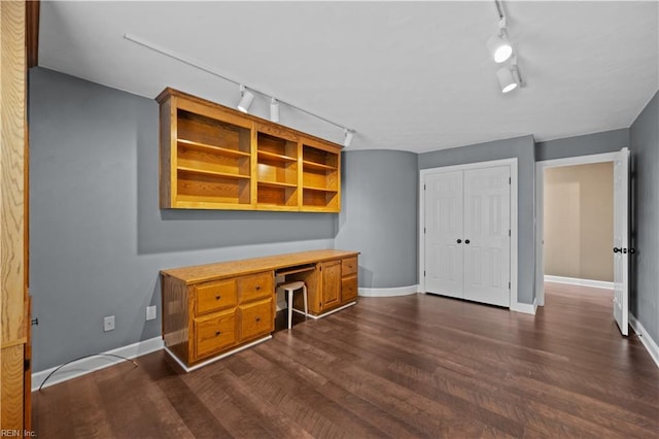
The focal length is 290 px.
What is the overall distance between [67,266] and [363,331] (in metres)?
2.78

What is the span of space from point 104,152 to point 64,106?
400 mm

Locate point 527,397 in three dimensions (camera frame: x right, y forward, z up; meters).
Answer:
(1.40, 2.04, -1.26)

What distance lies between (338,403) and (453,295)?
10.5ft

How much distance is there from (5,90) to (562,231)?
7393 mm

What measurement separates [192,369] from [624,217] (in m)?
4.54

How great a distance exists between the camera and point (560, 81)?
2359 millimetres

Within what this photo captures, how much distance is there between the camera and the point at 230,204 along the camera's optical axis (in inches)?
120

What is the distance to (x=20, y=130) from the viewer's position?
122 centimetres

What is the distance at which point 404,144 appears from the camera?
14.5 feet

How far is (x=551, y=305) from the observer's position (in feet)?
13.8

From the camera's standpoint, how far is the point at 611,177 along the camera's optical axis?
5094 millimetres

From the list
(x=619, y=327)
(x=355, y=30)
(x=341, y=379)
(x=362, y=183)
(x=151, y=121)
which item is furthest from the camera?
(x=362, y=183)

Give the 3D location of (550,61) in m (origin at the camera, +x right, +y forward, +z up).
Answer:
(1.58, 2.06, 1.13)

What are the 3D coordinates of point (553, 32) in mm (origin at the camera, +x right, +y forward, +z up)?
(1355, 1748, 1131)

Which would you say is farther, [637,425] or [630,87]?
[630,87]

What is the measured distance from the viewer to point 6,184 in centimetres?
118

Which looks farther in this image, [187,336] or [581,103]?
[581,103]

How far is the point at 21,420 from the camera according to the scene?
1.23m

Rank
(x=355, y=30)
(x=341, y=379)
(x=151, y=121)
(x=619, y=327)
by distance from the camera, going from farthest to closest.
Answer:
(x=619, y=327)
(x=151, y=121)
(x=341, y=379)
(x=355, y=30)

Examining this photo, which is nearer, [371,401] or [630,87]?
[371,401]

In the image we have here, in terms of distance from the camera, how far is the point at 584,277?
5.38m

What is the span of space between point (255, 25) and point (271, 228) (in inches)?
97.0
